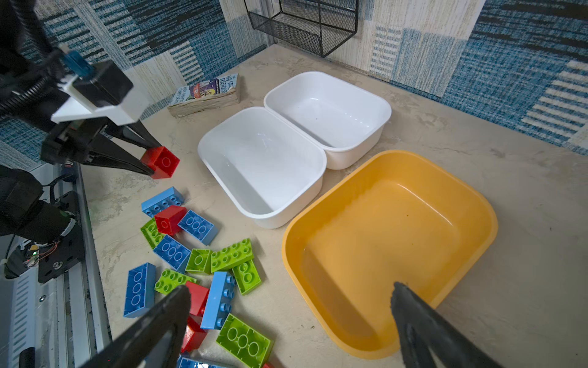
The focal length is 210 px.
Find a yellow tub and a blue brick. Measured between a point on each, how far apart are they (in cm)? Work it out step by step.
Yellow tub: pixel (403, 224), depth ≈ 31.4 cm
Blue brick: pixel (139, 299), depth ≈ 29.9 cm
Offset in the image plane ≈ 40.2 cm
Depth offset = 31.4 - 29.9 = 1.5 cm
Straight-line distance = √(offset in the image plane² + depth offset²) = √(40.2² + 1.5²) = 40.2 cm
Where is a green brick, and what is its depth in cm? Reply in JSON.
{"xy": [239, 339], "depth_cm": 25.2}
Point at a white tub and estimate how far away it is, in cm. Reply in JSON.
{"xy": [340, 115], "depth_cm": 47.3}
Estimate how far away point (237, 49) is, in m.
0.765
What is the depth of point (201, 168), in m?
0.461
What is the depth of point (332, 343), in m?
0.252
